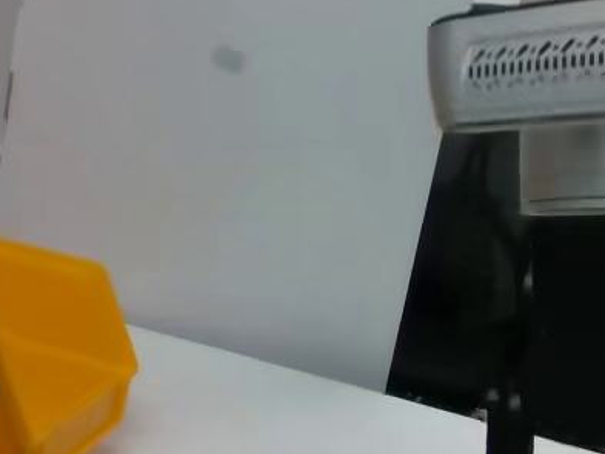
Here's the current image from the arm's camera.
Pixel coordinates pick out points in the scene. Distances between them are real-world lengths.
Q: How far is the spot at pixel (228, 217) to the spot at pixel (159, 242)?
A: 7.0 cm
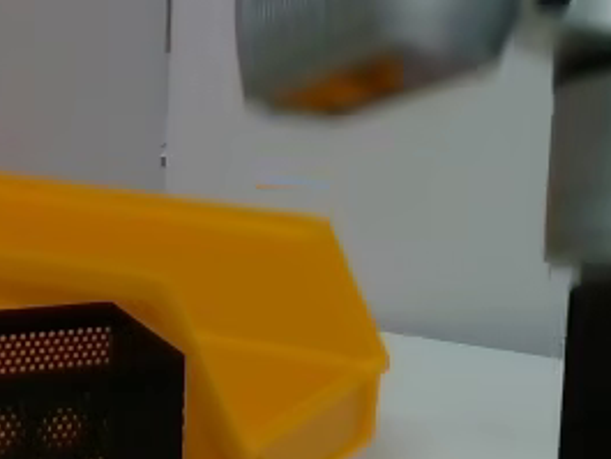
Q: How far is the spot at pixel (499, 324) to the spot at pixel (5, 183)?
A: 35.0 cm
